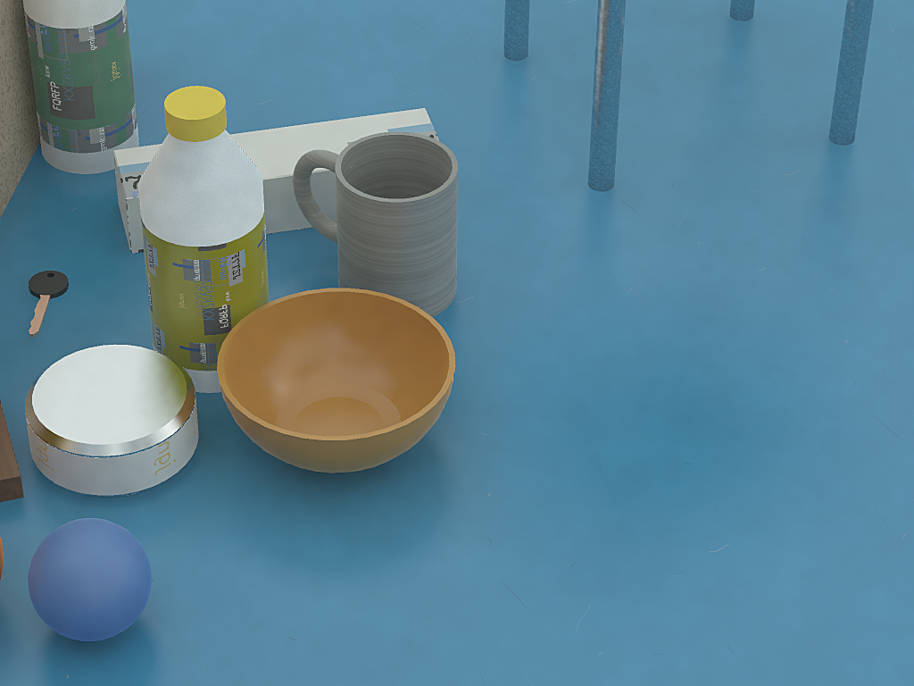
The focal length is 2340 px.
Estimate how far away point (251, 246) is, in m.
1.182
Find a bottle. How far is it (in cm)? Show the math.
Position in the image: (201, 234)
Endpoints: (143, 242), (265, 235)
Size in the image = √((265 − 143)² + (242 − 235)²) = 122 px
Actual size ≈ 6.1 cm
Depth = focal length × actual size ÷ size in the image = 2340 × 6.1 ÷ 122 = 117.0 cm
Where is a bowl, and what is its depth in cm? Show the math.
Position in the image: (336, 377)
Endpoints: (219, 380), (452, 380)
Size in the image = 452 − 219 = 233 px
Actual size ≈ 11.6 cm
Depth = focal length × actual size ÷ size in the image = 2340 × 11.6 ÷ 233 = 116.5 cm
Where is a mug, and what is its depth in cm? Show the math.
Position in the image: (388, 230)
Endpoints: (375, 134), (375, 291)
Size in the image = 291 − 134 = 157 px
Actual size ≈ 8.6 cm
Depth = focal length × actual size ÷ size in the image = 2340 × 8.6 ÷ 157 = 128.2 cm
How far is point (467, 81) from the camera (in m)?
1.460
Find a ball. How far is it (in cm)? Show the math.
Position in the image: (89, 580)
Endpoints: (28, 579), (151, 579)
Size in the image = 151 − 28 = 123 px
Actual size ≈ 5.6 cm
Depth = focal length × actual size ÷ size in the image = 2340 × 5.6 ÷ 123 = 106.5 cm
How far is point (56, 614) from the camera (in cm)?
105.8
